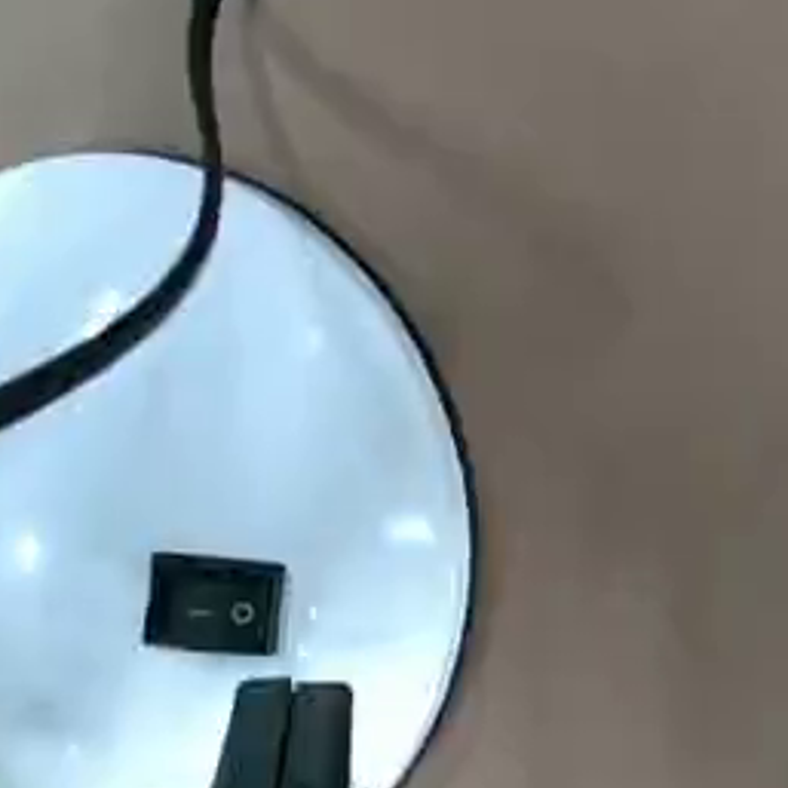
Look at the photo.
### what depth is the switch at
About 20.3 centimetres.

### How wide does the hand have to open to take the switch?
About 1.6 centimetres.

